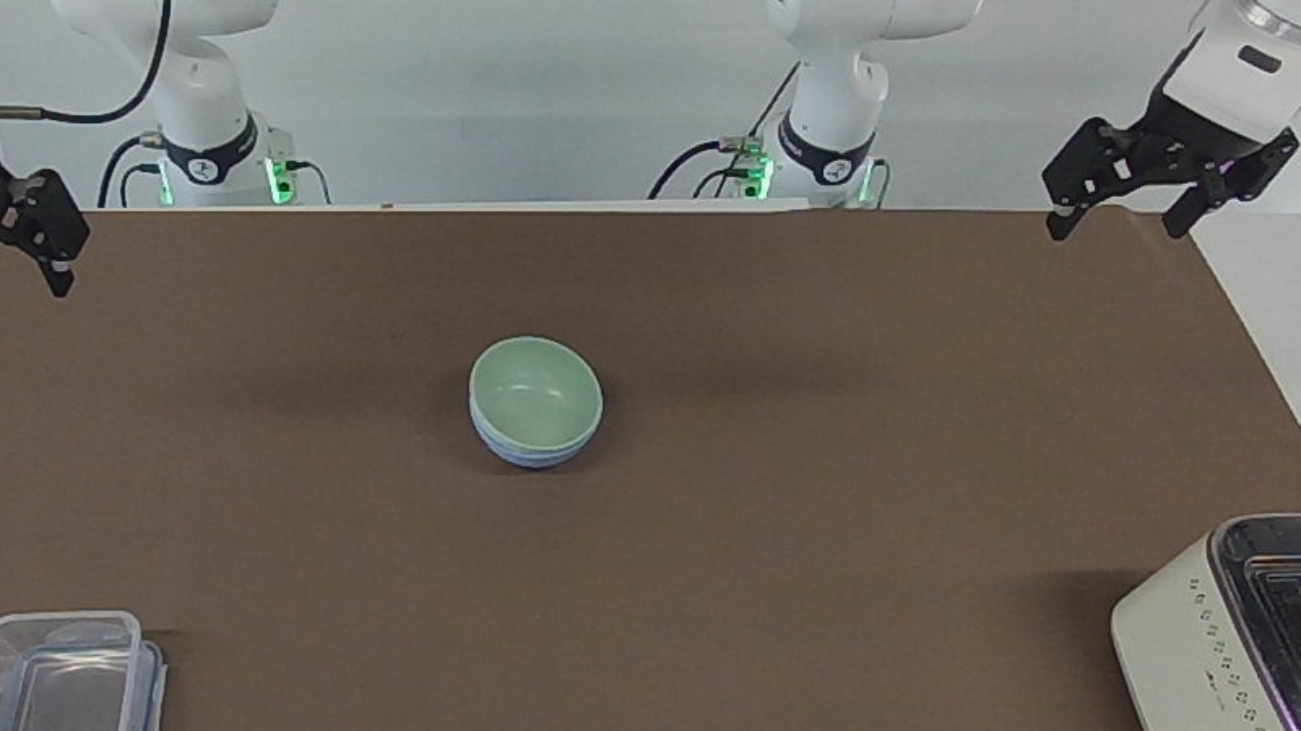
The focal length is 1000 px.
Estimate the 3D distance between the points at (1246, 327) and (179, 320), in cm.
124.0
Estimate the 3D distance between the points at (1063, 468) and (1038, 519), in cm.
7.4
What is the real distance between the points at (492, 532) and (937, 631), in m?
0.430
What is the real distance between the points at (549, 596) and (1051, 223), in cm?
52.7
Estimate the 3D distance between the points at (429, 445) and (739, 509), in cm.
32.6
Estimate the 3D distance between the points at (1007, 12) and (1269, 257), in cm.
73.7
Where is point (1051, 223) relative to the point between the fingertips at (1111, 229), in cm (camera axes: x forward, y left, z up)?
-2.0, 5.6, 0.1
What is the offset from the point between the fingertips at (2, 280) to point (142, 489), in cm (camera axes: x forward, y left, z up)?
28.0, 0.4, -17.8
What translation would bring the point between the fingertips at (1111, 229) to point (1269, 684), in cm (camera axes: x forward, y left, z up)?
-0.9, -11.1, -33.8
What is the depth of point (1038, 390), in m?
1.101
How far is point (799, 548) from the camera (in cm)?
98.7
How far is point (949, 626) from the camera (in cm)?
93.8
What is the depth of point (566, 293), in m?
1.172
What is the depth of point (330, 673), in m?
0.901
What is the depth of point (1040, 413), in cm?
108.3
